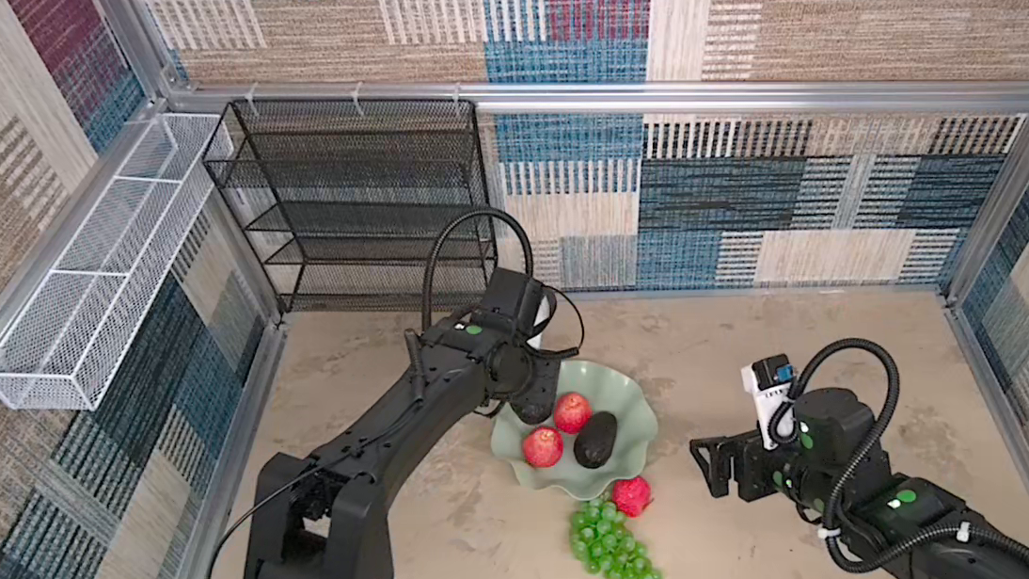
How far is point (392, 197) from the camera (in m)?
1.12
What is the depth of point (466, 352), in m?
0.66
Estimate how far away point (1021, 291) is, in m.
1.10
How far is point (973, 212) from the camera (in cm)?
115.8
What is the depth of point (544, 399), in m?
0.84
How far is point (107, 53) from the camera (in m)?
0.86
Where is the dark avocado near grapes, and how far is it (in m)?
(593, 443), 0.989 m
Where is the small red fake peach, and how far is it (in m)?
(632, 496), 0.937 m
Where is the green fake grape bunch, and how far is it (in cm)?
(600, 537), 90.3 cm
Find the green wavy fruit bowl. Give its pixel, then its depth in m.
(607, 390), 1.047 m
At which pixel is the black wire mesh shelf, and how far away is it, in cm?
(346, 203), 112.6 cm
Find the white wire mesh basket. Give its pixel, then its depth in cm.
(61, 353), 71.2 cm
